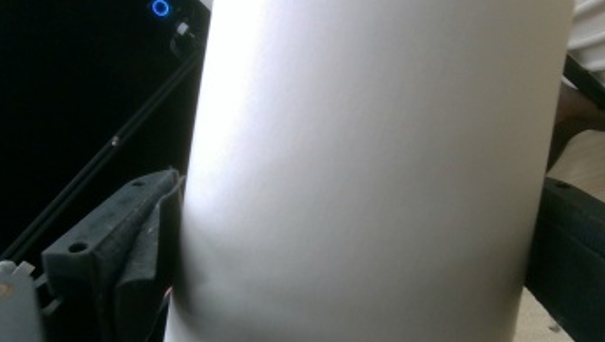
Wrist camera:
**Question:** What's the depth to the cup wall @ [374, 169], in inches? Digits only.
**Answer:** 2.2

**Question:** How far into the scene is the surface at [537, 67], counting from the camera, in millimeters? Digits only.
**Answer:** 62

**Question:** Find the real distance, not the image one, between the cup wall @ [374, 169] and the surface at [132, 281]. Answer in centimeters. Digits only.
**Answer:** 4.4

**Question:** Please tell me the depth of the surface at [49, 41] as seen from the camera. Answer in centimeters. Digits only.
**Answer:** 119.5

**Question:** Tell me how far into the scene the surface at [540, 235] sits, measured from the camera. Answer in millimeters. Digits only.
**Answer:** 77

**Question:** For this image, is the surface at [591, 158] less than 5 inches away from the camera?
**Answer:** no

